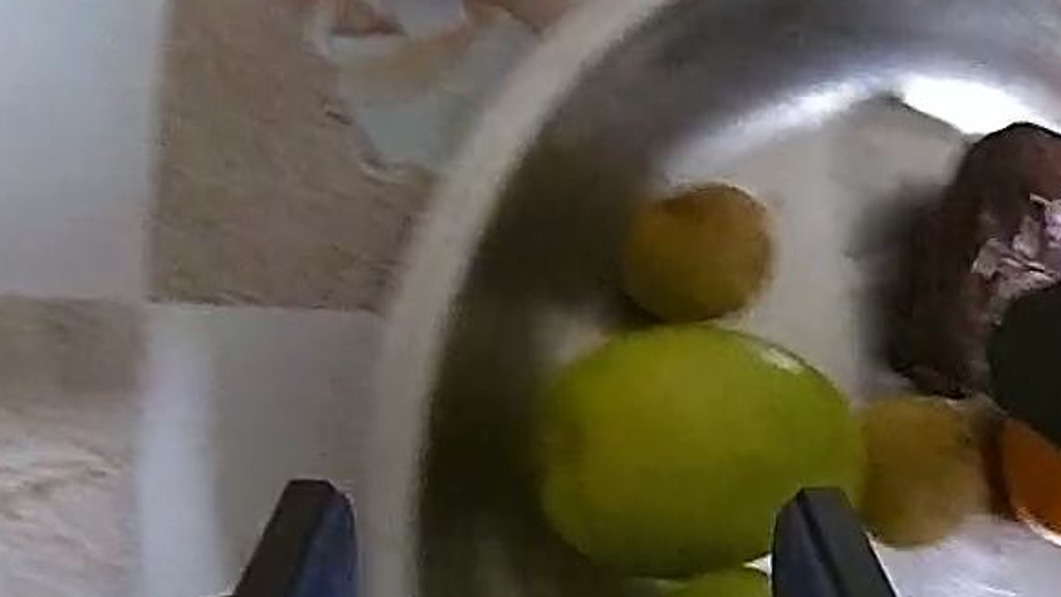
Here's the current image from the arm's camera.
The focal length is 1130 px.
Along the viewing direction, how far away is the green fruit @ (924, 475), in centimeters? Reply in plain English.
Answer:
The range from the camera to the green fruit @ (924, 475) is 18.2 centimetres.
